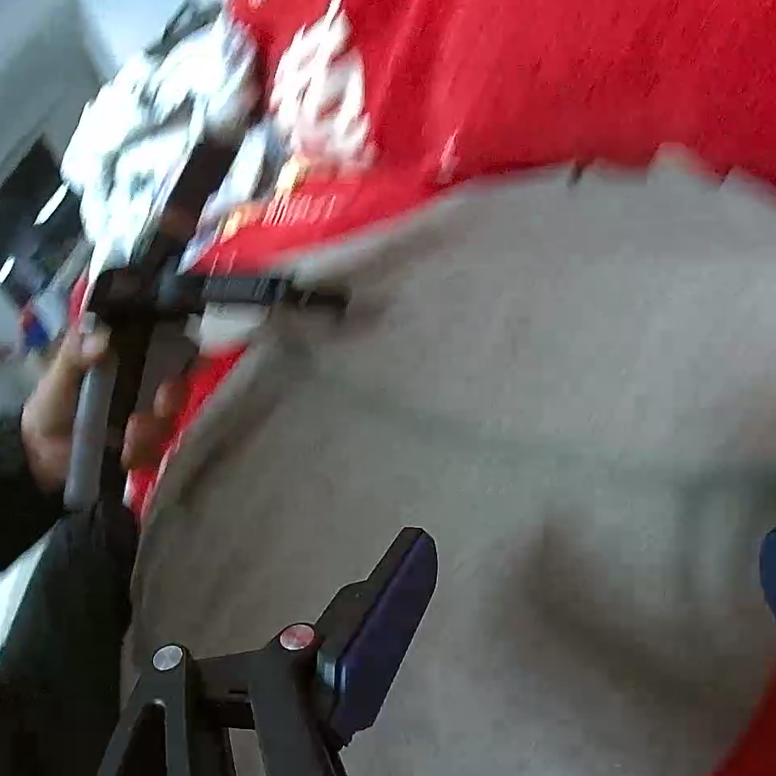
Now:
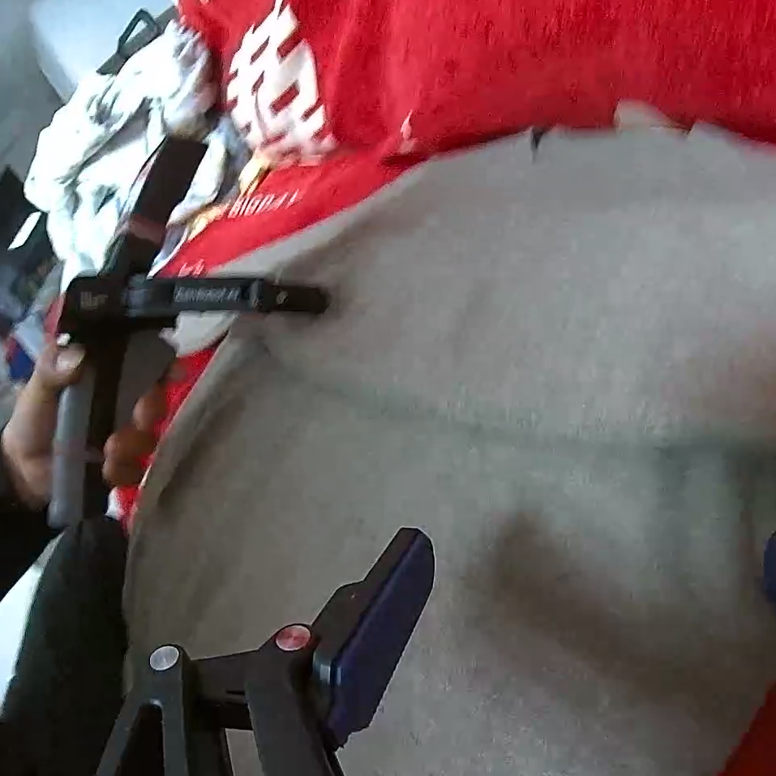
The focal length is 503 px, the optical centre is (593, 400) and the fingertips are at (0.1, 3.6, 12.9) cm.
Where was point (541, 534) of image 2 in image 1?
[572, 551]
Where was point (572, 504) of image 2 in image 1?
[594, 527]
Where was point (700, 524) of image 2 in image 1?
[714, 548]
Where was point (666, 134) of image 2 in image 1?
[702, 181]
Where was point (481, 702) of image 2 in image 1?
[493, 708]
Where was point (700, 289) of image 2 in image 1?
[725, 333]
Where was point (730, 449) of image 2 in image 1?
[744, 484]
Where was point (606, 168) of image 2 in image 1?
[641, 211]
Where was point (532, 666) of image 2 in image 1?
[545, 676]
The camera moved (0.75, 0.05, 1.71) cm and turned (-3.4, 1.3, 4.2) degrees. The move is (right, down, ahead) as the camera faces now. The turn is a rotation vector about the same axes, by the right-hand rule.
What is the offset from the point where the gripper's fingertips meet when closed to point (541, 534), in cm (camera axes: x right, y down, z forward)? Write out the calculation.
Match in image 1: (572, 551)
Lens distortion: small
Corrected for the turn = (572, 551) rotated by (3.4, -1.3, -4.2) degrees = (571, 521)
Shift in x = 571 - 541 = 30 px
Pixels from centre = 571 - 593 = -22 px
Depth = (focal length * move right - pixels from centre * move ahead) / shift = (503 * 0.75 - (-22) * 1.71) / 30 = (377.25 - (-37.62)) / 30 = 414.87 / 30 = 13.8 cm
Right of the camera = (x - centre x) * depth / focal length = (541 - 593) * 13.8 / 503 = -1.4 cm
Down from the camera = (y - centre y) * depth / focal length = (534 - 400) * 13.8 / 503 = 3.7 cm
From the fingertips = (right, down, depth) - fingertips = (-1.4, 3.7, 13.8) - (0.1, 3.6, 12.9) = (-1.5, 0.1, 0.9) cm
Between the fingers? maybe
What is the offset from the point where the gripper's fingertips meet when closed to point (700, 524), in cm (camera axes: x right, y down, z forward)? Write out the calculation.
Match in image 1: (714, 548)
Lens distortion: too large to triangulate
Depth by eye ≈ 13.4 cm
Right of the camera ≈ 3.0 cm
Down from the camera ≈ 3.4 cm
From the fingertips = (right, down, depth) - fingertips = (3.0, 3.4, 13.4) - (0.1, 3.6, 12.9) = (2.9, -0.2, 0.5) cm
Between the fingers? maybe
